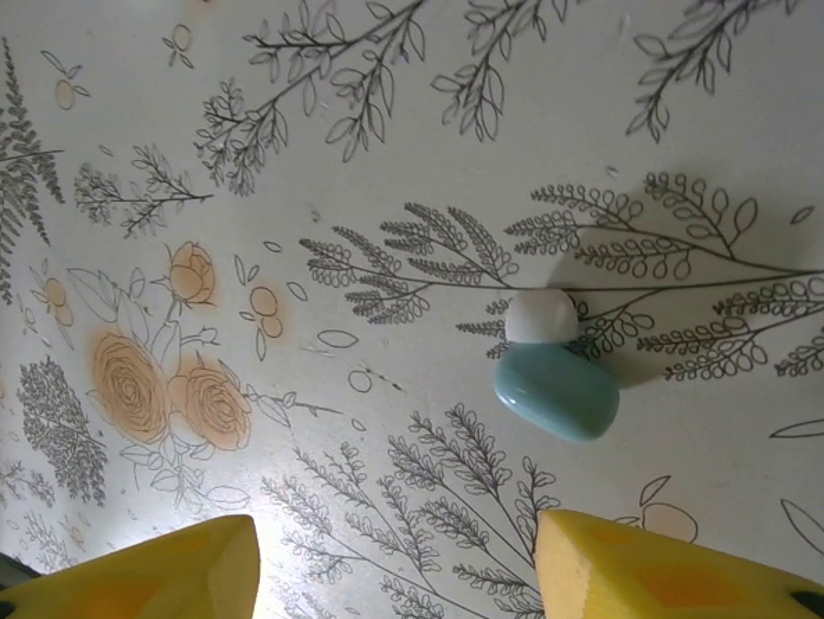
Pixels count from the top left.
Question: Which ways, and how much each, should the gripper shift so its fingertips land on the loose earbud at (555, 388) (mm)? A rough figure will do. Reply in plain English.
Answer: In gripper coordinates, the offset from the fingertips to the loose earbud at (555, 388) is 27 millimetres right, 24 millimetres up and 11 millimetres forward.

